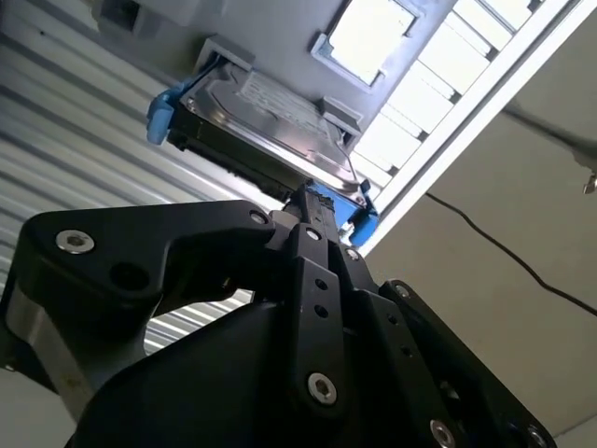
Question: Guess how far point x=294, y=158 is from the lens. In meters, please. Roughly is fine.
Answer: 0.17 meters.

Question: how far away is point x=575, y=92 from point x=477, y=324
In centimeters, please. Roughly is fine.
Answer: 97 centimeters.

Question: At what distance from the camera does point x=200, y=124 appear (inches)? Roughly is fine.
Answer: 6 inches.

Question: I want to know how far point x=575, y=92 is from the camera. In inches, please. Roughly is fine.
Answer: 40 inches.

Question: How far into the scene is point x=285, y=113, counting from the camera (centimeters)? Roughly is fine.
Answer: 21 centimeters.

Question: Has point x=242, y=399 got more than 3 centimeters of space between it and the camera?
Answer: Yes.

